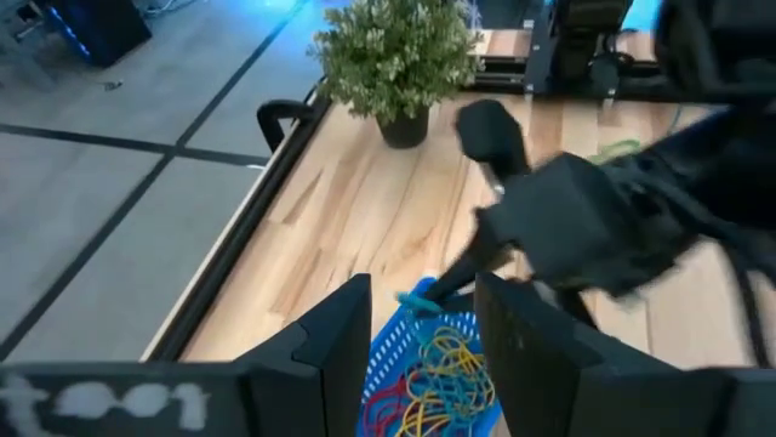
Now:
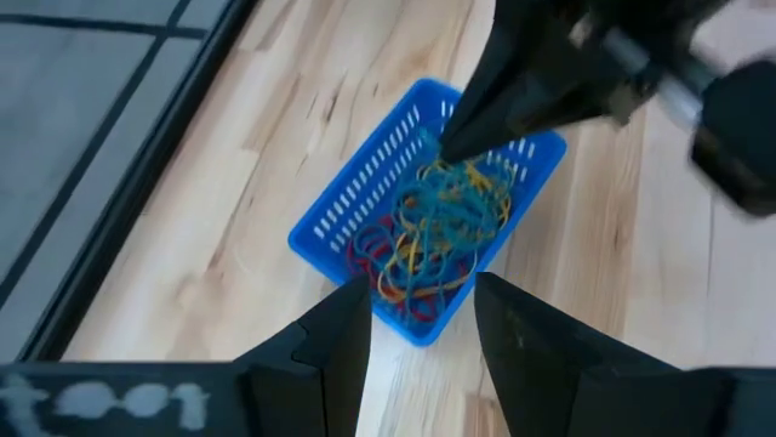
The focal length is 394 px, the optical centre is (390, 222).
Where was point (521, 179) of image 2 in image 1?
hidden
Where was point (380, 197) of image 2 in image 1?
[389, 368]
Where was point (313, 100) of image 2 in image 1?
[331, 272]
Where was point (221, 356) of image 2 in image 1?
out of view
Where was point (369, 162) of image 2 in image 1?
[383, 344]
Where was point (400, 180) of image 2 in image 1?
[406, 354]
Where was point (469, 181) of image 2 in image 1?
[462, 359]
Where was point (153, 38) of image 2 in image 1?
[160, 155]
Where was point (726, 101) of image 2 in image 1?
moved
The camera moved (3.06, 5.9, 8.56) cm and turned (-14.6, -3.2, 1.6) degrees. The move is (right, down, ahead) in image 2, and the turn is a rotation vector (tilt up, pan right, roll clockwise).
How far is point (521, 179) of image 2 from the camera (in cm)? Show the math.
Same point in image 1: hidden, so can't triangulate
Estimated depth: about 28.3 cm
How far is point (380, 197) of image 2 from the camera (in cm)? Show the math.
Same point in image 1: (389, 368)
Lens distortion: small
With the camera's turn undone = (389, 368) rotated by (14.6, 3.2, -1.6) degrees = (413, 261)
Parallax in y = 261 - 197 = 64 px
Pixels from centre = 261 - 222 = 39 px
Depth = (focal length * move down - pixels from centre * move ahead) / parallax = (394 * 5.9 - 39 * 8.56) / 64 = (2324.6 - 333.84) / 64 = 1990.76 / 64 = 31.1 cm
